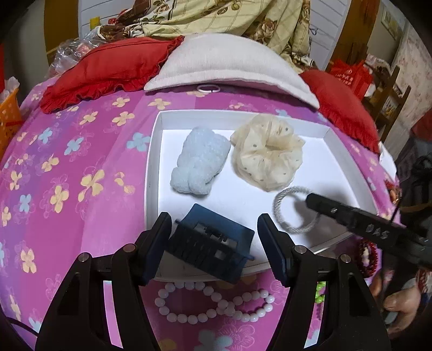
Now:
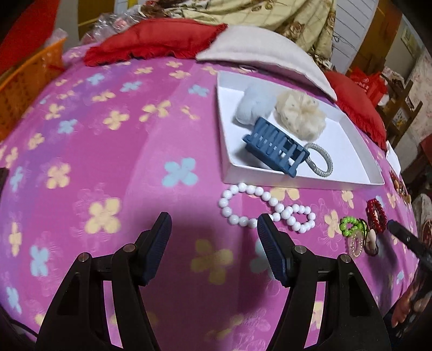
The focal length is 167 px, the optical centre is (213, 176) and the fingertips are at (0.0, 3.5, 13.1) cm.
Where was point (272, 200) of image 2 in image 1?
[215, 296]
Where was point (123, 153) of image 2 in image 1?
[67, 244]
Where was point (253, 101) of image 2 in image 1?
[189, 167]
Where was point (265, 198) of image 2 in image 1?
[206, 292]
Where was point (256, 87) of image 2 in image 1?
[197, 136]
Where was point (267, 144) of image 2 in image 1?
[197, 249]
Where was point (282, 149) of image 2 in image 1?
[217, 252]
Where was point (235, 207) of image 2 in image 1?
[173, 306]
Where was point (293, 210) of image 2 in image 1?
[242, 300]
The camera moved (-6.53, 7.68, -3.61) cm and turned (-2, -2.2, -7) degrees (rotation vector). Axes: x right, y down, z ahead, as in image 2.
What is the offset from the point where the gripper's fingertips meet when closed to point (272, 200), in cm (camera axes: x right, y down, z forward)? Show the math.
Match in image 1: (215, 296)
Lens distortion: too large to triangulate
Depth ≈ 15.7 cm
Right of the camera ≈ 5.9 cm
Down from the camera ≈ 2.4 cm
From the fingertips = (right, down, depth) - fingertips = (5.9, 2.4, 15.7) - (0.0, 3.5, 13.1) = (5.9, -1.1, 2.6) cm
Would closing now pinch that exact spot? no
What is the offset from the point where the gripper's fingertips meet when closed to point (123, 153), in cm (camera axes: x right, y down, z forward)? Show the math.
Match in image 1: (67, 244)
Lens distortion: too large to triangulate
Depth ≈ 16.4 cm
Right of the camera ≈ -10.0 cm
Down from the camera ≈ -2.6 cm
From the fingertips = (right, down, depth) - fingertips = (-10.0, -2.6, 16.4) - (0.0, 3.5, 13.1) = (-10.0, -6.1, 3.3) cm
Would closing now pinch that exact spot? no
